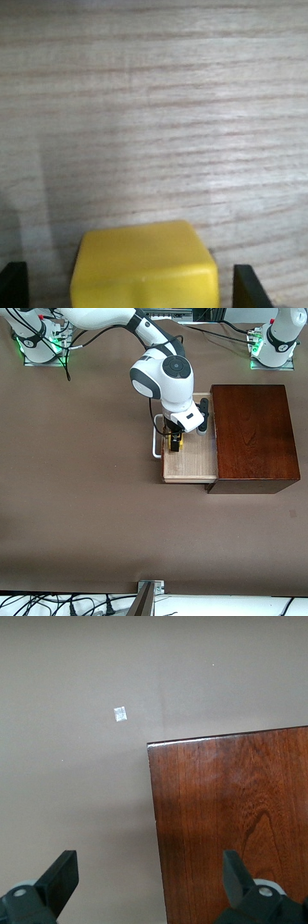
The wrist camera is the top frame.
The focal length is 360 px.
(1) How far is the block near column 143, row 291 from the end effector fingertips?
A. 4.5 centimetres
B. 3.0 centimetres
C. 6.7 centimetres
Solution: A
